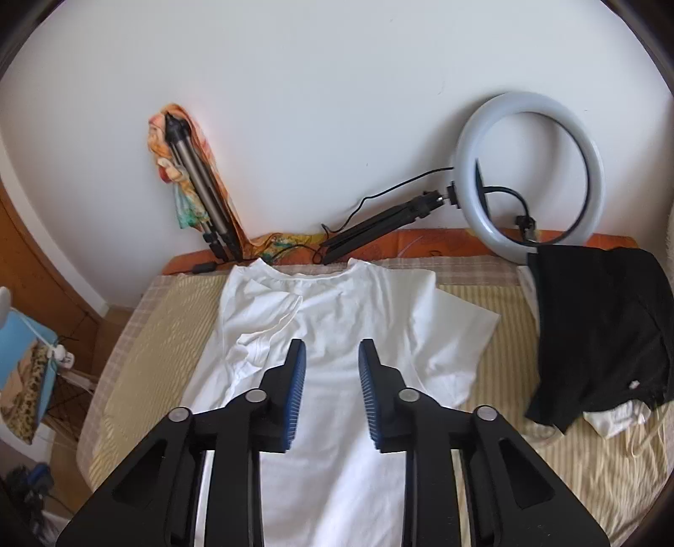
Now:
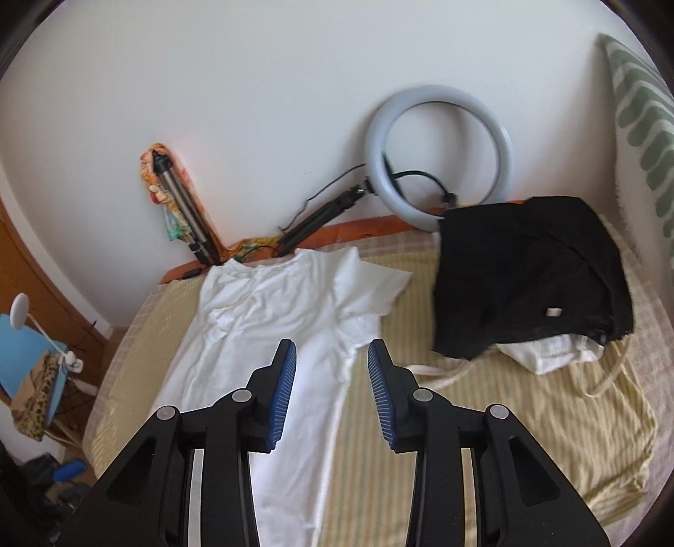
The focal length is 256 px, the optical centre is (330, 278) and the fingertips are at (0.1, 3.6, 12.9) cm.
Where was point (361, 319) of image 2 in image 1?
[453, 377]
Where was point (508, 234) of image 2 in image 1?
[603, 289]
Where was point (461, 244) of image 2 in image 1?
[561, 294]
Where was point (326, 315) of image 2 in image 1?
[404, 365]
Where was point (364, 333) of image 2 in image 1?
[454, 393]
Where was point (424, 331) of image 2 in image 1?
[515, 390]
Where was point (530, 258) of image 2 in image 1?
[623, 324]
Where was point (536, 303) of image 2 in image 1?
[625, 376]
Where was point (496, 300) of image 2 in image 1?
[595, 371]
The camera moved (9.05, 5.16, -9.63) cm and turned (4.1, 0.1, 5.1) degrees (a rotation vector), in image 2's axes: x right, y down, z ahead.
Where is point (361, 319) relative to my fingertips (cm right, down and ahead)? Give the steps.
In image 1: (453, 377)
Lens distortion: too large to triangulate
Depth ≈ 32.1 cm
Right of the camera ≈ 4.0 cm
Down from the camera ≈ 5.3 cm
From the fingertips = (right, down, depth) - fingertips = (4.0, 5.3, 32.1) - (0.1, 3.6, 12.9) = (3.9, 1.7, 19.2) cm
Is that point where the fingertips would close? no
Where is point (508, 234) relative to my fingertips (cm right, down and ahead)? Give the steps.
In image 1: (603, 289)
Lens distortion: too large to triangulate
Depth ≈ 25.7 cm
Right of the camera ≈ 22.0 cm
Down from the camera ≈ -5.5 cm
From the fingertips = (right, down, depth) - fingertips = (22.0, -5.5, 25.7) - (0.1, 3.6, 12.9) = (21.9, -9.1, 12.8) cm
Is that point where the fingertips would close? no
